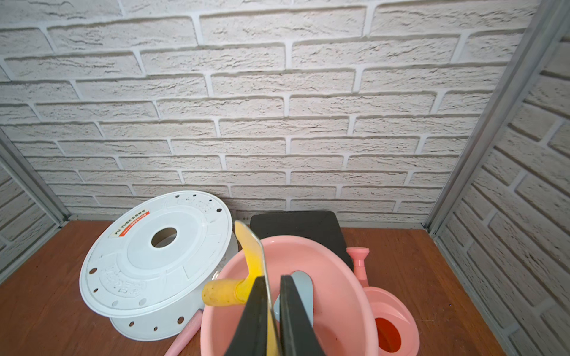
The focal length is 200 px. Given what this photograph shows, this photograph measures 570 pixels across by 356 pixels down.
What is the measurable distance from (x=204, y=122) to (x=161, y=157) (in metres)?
0.172

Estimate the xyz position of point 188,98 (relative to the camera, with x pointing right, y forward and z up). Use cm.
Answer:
(-19.4, 45.2, 16.1)

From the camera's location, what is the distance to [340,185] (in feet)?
1.794

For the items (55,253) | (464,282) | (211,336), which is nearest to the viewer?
(211,336)

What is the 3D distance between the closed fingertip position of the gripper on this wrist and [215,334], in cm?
22.8

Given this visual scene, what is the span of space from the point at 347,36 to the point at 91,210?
2.974 feet

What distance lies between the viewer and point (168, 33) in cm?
37.9

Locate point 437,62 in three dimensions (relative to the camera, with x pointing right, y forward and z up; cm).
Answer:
(29.8, 36.5, 19.2)

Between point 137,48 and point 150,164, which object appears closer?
point 137,48

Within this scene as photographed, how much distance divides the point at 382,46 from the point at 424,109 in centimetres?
15.6

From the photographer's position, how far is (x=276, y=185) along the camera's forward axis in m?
0.567

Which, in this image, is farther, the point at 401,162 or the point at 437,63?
the point at 401,162

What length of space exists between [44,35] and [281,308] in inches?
25.66

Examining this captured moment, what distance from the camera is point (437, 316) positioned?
0.403m

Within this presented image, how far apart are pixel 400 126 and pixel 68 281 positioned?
864 mm

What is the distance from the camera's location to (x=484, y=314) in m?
0.432

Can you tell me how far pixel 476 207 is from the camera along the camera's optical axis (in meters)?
0.452

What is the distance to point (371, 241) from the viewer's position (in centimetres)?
54.5

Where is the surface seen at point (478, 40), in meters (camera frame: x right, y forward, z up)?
(0.348, 0.340, 0.214)

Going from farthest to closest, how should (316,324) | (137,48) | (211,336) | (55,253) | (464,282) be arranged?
(55,253) > (464,282) > (137,48) > (316,324) > (211,336)

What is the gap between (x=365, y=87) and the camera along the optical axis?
0.404m

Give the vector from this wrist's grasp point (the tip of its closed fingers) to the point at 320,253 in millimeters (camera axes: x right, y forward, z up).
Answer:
(71, 222, -66)

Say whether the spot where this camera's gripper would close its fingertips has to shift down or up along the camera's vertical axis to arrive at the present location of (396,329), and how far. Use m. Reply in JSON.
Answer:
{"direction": "down", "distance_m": 0.160}

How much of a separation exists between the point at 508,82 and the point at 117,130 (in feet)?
2.745

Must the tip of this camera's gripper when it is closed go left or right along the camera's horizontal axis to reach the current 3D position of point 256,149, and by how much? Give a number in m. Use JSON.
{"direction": "left", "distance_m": 0.047}

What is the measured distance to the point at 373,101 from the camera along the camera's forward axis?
0.416m
